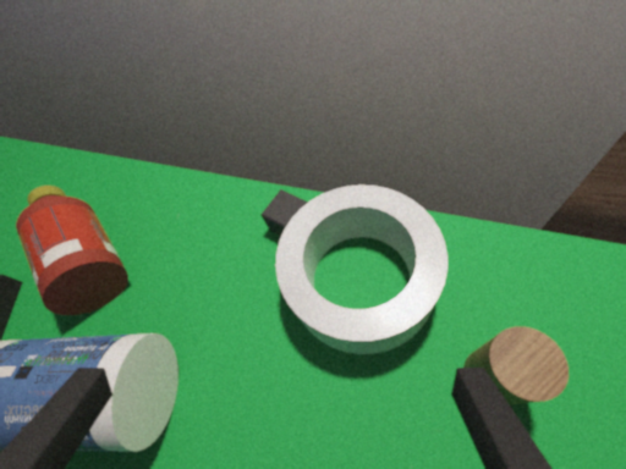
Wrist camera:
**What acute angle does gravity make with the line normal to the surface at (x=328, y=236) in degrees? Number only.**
90

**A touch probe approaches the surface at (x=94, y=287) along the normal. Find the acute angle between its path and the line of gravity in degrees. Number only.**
90

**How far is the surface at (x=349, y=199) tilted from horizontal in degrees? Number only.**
0

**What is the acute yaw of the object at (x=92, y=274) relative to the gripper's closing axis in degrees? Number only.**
51

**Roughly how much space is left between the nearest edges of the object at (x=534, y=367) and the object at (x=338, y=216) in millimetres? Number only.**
34

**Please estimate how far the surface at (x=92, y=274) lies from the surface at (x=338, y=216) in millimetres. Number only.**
196

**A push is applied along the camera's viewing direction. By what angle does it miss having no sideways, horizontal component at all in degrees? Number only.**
30

